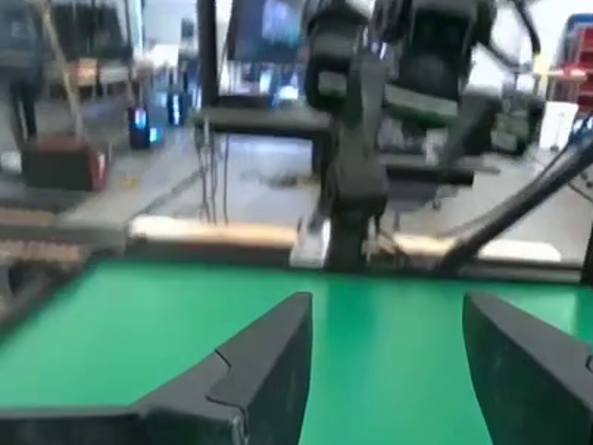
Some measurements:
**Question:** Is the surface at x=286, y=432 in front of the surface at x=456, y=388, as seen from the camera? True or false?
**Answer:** true

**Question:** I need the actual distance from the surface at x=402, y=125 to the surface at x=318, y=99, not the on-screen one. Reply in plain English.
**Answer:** Taking depth into account, the surface at x=402, y=125 and the surface at x=318, y=99 are 7.2 cm apart.

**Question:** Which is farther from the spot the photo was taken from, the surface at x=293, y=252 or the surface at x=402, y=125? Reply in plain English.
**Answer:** Of the surface at x=293, y=252 and the surface at x=402, y=125, the one sitting further away is the surface at x=293, y=252.

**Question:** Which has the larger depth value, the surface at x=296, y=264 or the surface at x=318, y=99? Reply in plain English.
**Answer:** In terms of distance to the camera, between the surface at x=296, y=264 and the surface at x=318, y=99 the larger belongs to the surface at x=296, y=264.

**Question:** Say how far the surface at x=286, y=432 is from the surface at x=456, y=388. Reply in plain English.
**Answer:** The segment joining the surface at x=286, y=432 and the surface at x=456, y=388 has a length of 42.1 cm.

